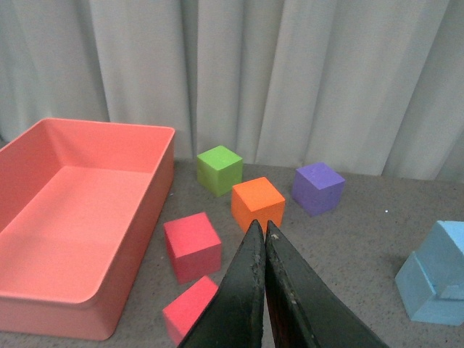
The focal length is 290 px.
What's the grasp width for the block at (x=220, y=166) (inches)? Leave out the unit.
3
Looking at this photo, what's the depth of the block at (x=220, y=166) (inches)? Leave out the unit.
20
